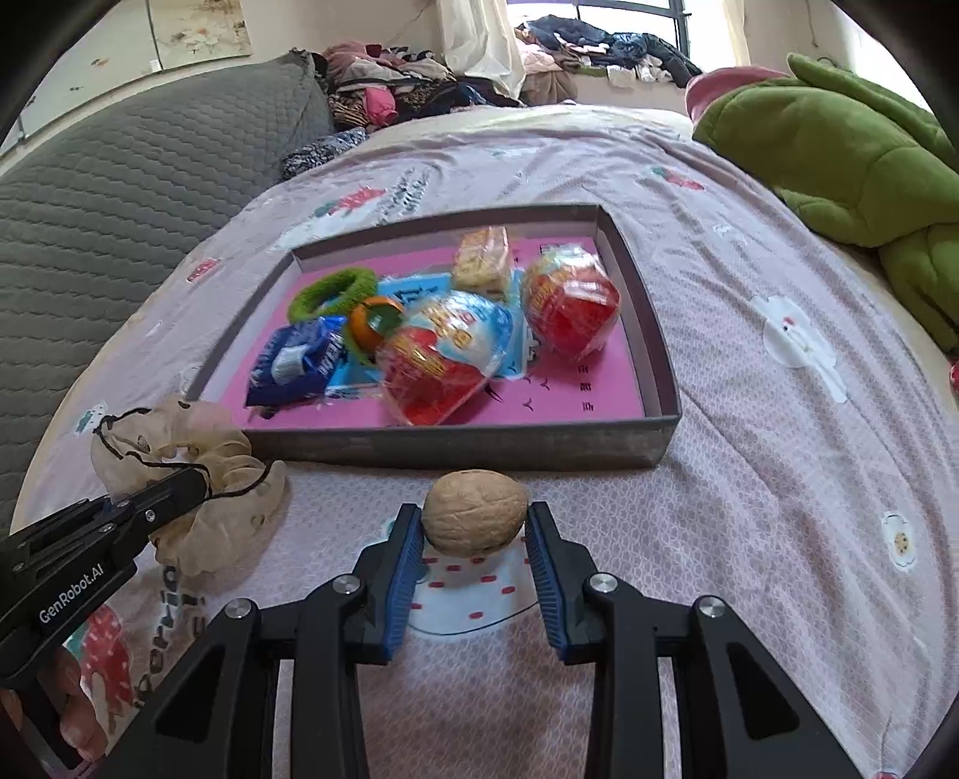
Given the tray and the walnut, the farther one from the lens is the tray.
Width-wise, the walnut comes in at 3.3cm.
